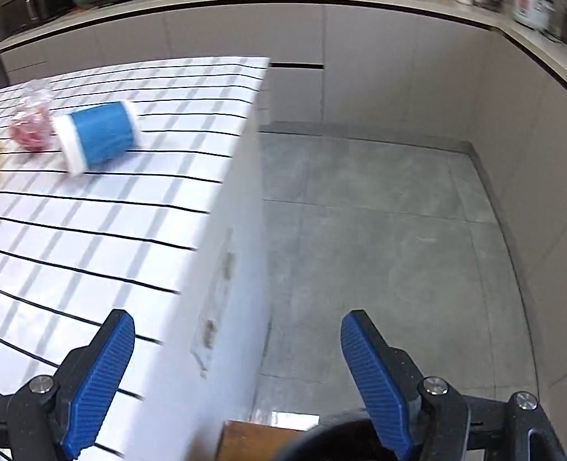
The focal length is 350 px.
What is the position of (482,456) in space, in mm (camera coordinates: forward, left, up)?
(768, -652, -695)

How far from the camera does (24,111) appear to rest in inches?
12.00

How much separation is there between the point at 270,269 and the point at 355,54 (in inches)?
41.25

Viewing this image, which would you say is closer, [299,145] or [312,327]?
[312,327]

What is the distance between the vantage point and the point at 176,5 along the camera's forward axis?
132.6 cm

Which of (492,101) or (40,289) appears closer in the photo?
(40,289)

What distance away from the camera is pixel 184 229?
254mm

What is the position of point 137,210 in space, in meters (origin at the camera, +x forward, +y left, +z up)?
(0.267, 0.120, 0.017)

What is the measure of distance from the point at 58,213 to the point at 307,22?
1.44m

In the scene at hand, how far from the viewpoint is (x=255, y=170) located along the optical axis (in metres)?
0.59

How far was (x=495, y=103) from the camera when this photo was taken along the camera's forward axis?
1314 mm

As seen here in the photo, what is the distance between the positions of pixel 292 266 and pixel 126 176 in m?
1.00

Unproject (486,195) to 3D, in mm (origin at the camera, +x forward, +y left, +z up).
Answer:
(1524, -1041, 171)

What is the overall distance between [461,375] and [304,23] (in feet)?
5.00

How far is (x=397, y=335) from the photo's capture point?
107.9cm

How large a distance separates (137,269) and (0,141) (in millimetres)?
378

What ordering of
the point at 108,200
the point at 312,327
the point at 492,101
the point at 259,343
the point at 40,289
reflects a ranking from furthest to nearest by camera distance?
1. the point at 492,101
2. the point at 312,327
3. the point at 259,343
4. the point at 108,200
5. the point at 40,289

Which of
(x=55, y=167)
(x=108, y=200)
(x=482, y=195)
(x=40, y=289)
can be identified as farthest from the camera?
(x=482, y=195)

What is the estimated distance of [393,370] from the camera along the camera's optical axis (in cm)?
8.3

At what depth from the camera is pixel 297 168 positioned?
164.1 centimetres

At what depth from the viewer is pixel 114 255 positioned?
235mm

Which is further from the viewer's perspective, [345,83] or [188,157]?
[345,83]

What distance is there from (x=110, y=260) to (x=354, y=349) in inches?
7.82
